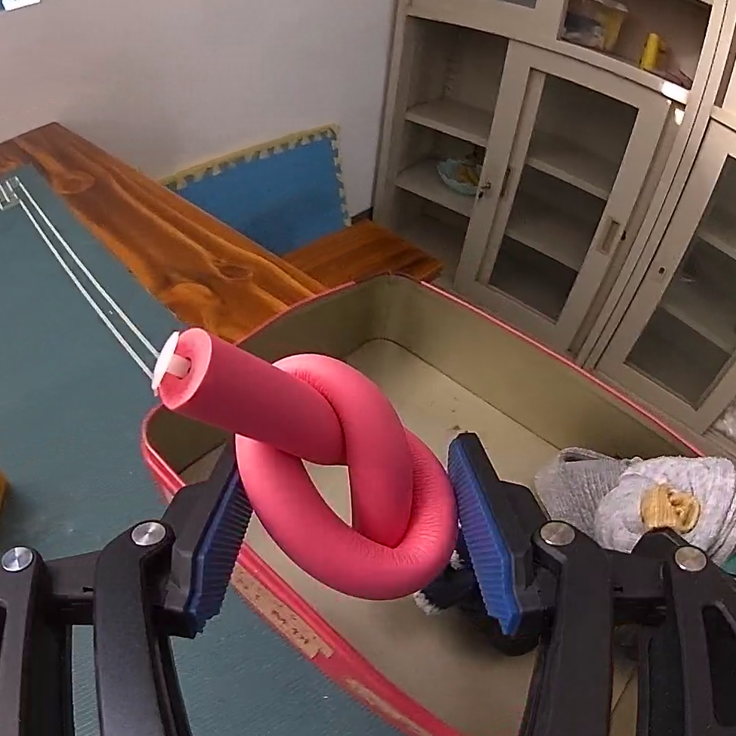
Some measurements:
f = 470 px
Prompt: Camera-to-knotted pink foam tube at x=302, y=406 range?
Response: 9.1 cm or so.

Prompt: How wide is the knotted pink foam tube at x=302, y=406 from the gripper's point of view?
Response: My estimate is 3.8 cm.

